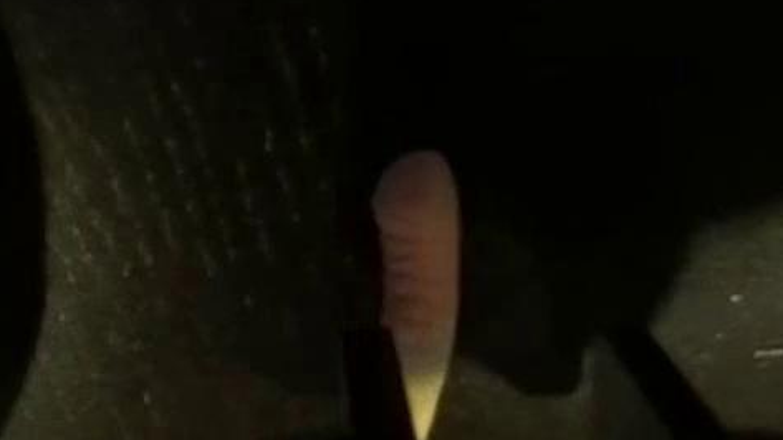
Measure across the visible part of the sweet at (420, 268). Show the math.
True size: about 4.2 cm
Opposite edges: (412, 153), (433, 427)
Apparent size = sqrt((433 - 412)^2 + (427 - 153)^2) = 275 px
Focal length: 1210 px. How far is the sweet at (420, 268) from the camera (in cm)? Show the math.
Depth = focal length * true size / apparent size = 1210 * 4.2 / 275 = 18.5 cm
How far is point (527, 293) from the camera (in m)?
0.181
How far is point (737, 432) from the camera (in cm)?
18.9
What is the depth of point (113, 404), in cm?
18.7
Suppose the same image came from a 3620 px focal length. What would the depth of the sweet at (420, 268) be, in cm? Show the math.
Depth = focal length * true size / apparent size = 3620 * 4.2 / 275 = 55.3 cm
